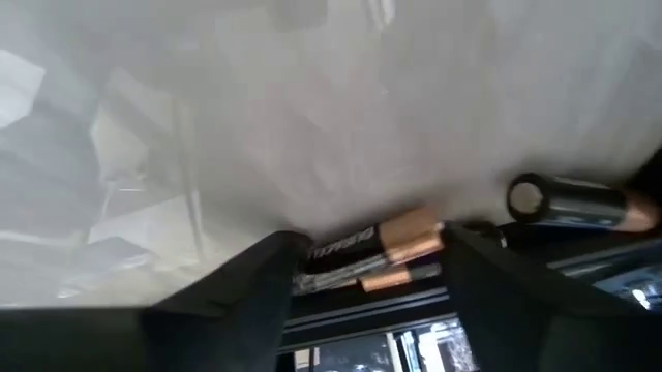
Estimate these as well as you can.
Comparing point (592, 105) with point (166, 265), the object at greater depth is point (166, 265).
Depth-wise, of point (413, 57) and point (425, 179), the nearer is point (413, 57).
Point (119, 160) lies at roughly 66 mm from the camera.
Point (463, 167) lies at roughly 81 mm from the camera.
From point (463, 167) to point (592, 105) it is 27 mm.
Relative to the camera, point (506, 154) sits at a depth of 79 mm.
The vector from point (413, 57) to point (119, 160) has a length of 59 mm.
